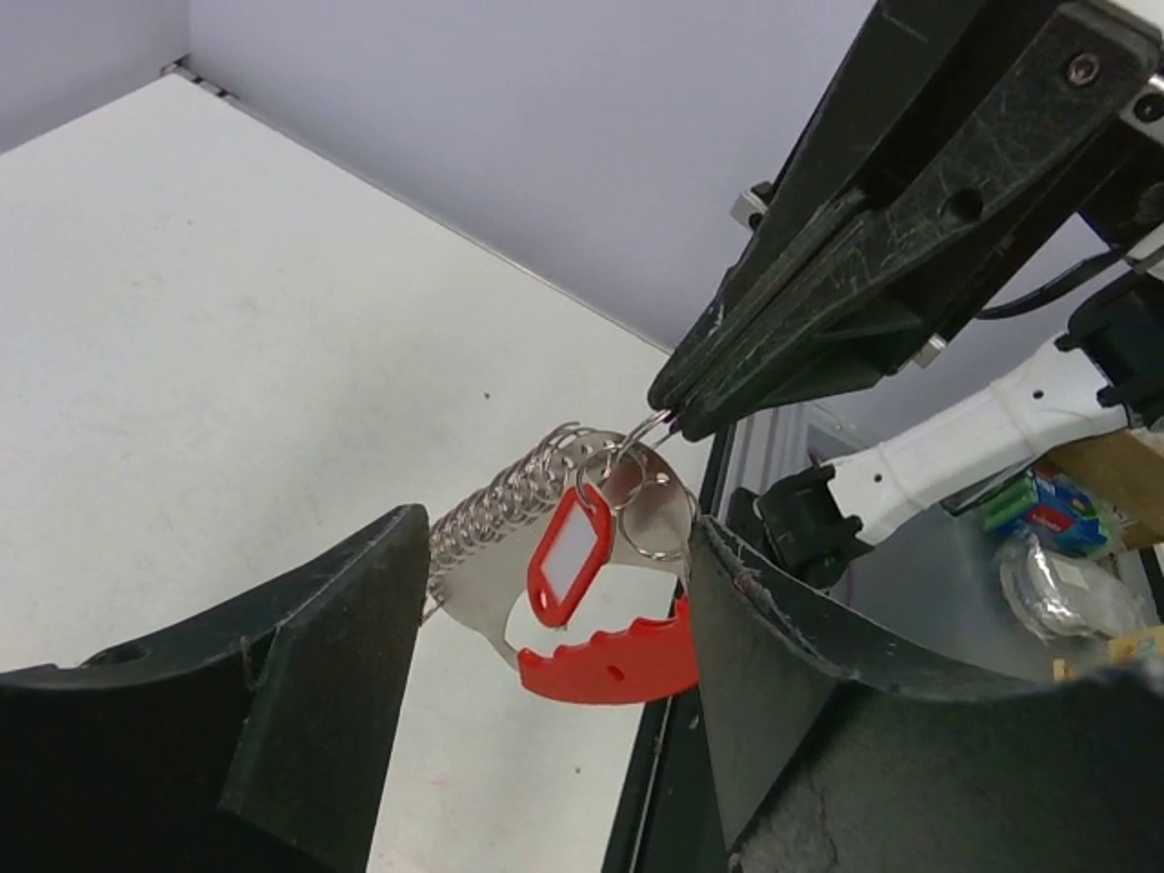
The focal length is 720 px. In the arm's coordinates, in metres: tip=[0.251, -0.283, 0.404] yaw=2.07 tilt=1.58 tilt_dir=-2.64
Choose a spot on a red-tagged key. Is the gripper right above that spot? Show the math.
Red-tagged key: at (571, 553)
Spot straight below the gripper: (326, 850)
Gap right in the picture ≈ 0.021 m
Gap up in the picture ≈ 0.022 m
Picture right, in the arm's axes = (cos(yaw), sin(yaw)) = (cos(2.07), sin(2.07)) = (-0.479, 0.878)
Picture up, in the arm's axes = (-sin(yaw), cos(yaw)) = (-0.878, -0.479)
Move = gap right * picture right + gap up * picture up = 0.021 * (-0.479, 0.878) + 0.022 * (-0.878, -0.479) = (-0.029, 0.008) m
New position = tip + move = (0.251, -0.283) + (-0.029, 0.008) = (0.222, -0.275) m
Length of the move = sqrt((-0.029)^2 + 0.008^2) = 0.030 m
Lined up (within 0.02 m)? 0.030 >= 0.02, so no
